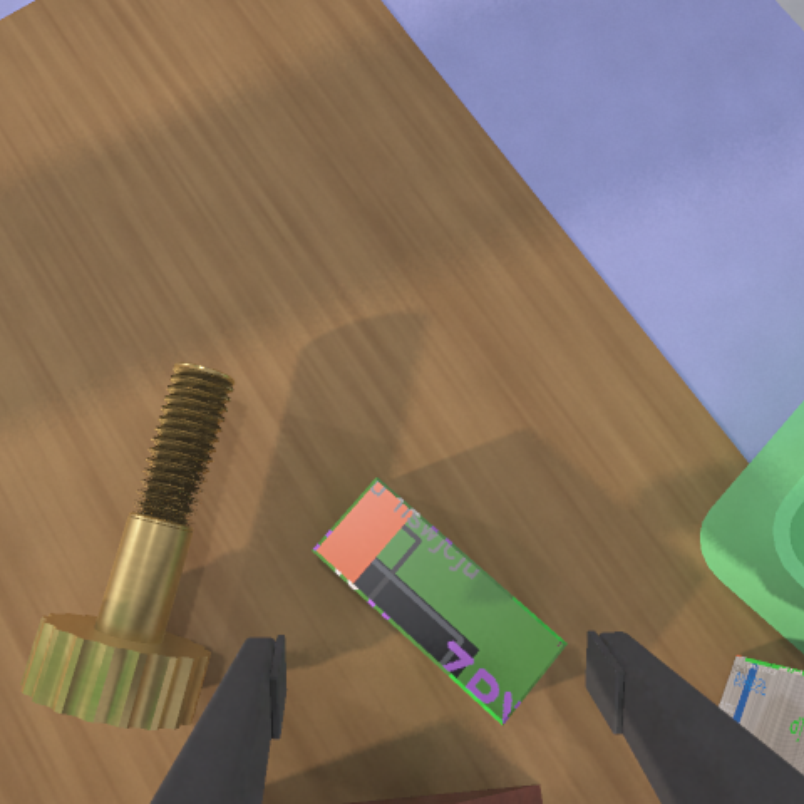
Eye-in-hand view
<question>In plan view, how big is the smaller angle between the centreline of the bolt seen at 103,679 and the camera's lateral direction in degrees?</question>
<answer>77</answer>
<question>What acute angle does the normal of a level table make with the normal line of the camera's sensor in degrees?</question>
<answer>13</answer>
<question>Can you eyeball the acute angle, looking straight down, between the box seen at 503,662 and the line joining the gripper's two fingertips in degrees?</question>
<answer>43</answer>
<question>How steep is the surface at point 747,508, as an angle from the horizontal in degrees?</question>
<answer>90</answer>
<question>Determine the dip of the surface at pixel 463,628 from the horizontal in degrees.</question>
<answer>0</answer>
